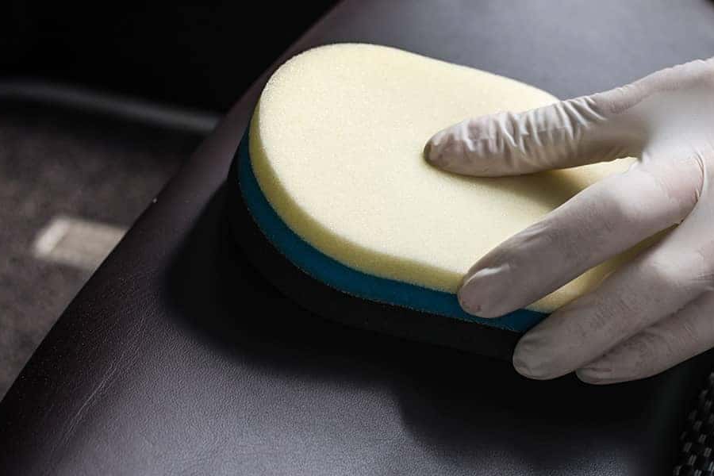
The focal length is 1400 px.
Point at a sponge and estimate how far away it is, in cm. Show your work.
Pixel: (387, 188)
Edges: (254, 118), (595, 282)
Size in the image = √((595 − 254)² + (282 − 118)²) = 378 px
Actual size ≈ 11.5 cm
Distance = focal length × actual size ÷ size in the image = 1400 × 11.5 ÷ 378 = 42.6 cm
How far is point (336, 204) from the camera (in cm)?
41.2
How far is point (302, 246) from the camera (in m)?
0.412
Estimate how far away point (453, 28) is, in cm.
52.3
